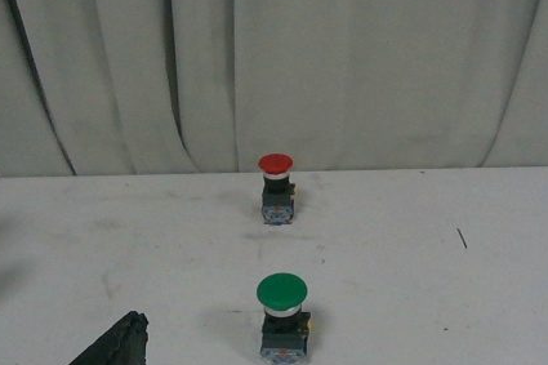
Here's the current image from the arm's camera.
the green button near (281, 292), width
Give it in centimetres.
3.6 centimetres
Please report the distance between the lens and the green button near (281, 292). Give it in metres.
0.378 metres
